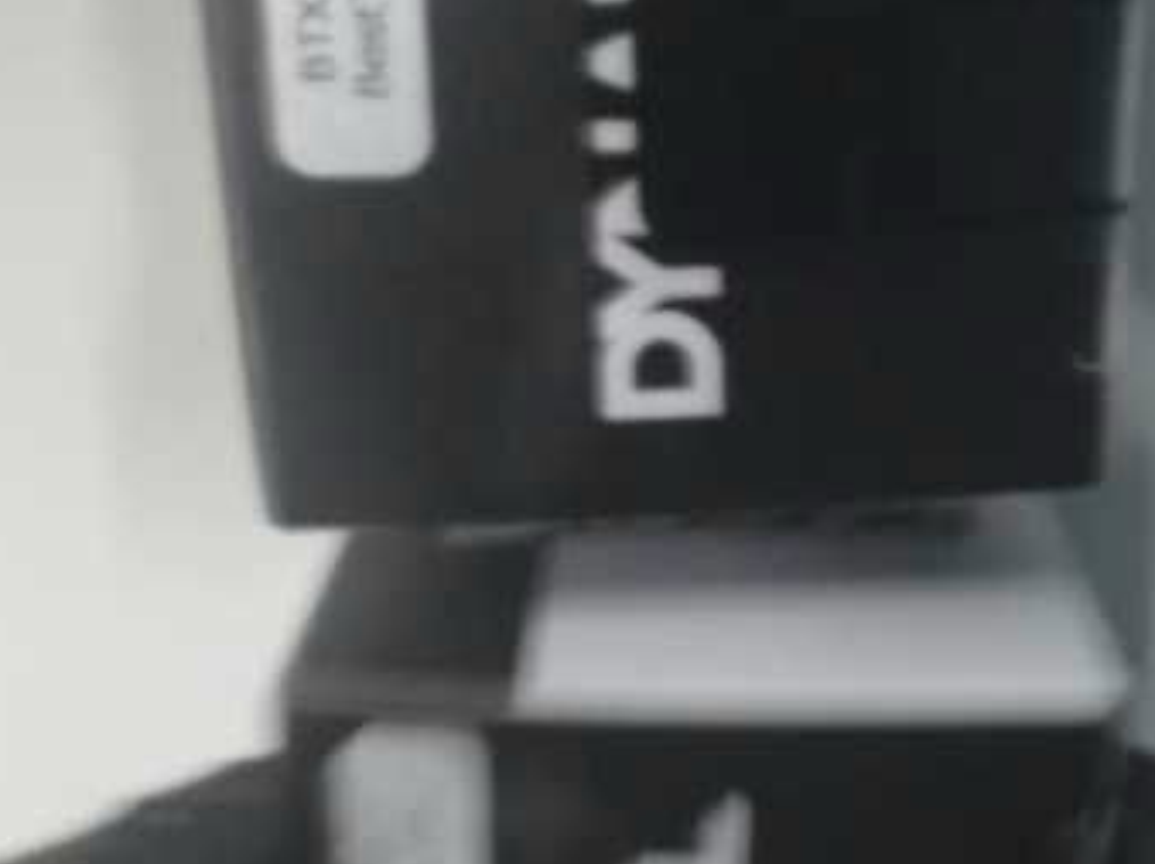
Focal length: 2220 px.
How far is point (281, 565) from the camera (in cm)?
18.1
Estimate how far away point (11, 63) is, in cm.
16.4
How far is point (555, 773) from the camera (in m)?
0.117
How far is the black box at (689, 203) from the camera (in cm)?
11.7
